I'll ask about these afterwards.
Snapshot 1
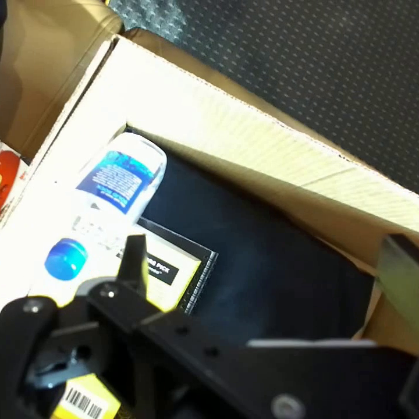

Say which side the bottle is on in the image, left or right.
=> left
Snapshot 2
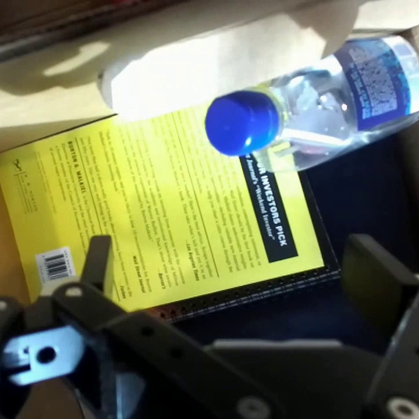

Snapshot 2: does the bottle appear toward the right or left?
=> right
